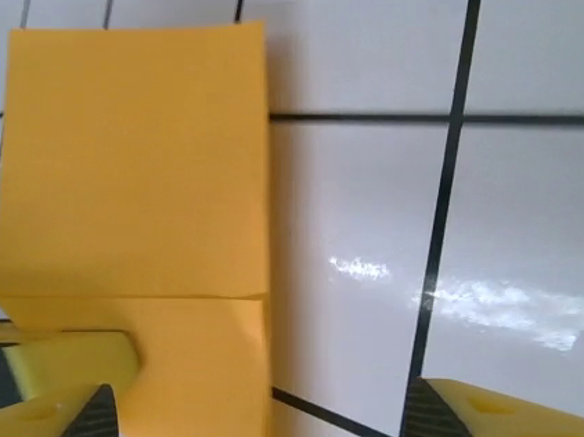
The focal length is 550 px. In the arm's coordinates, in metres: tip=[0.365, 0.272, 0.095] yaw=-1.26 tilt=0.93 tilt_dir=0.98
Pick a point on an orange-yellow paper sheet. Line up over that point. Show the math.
Orange-yellow paper sheet: pixel (134, 176)
Where the gripper would land: (453, 374)
Offset right in the image: about -0.087 m
Offset up in the image: about 0.067 m
Image right, in the arm's axes = (cos(yaw), sin(yaw)) = (cos(-1.26), sin(-1.26)) = (0.306, -0.952)
Image up, in the arm's axes = (-sin(yaw), cos(yaw)) = (0.952, 0.306)
Move = offset right * image right + offset up * image up = -0.087 * (0.306, -0.952) + 0.067 * (0.952, 0.306) = (0.037, 0.103) m
Target = tip + move = (0.365, 0.272) + (0.037, 0.103) = (0.402, 0.375) m
Length of the move = sqrt(0.037^2 + 0.103^2) = 0.109 m
Lined up already (within 0.02 m)? 0.109 >= 0.02, so no
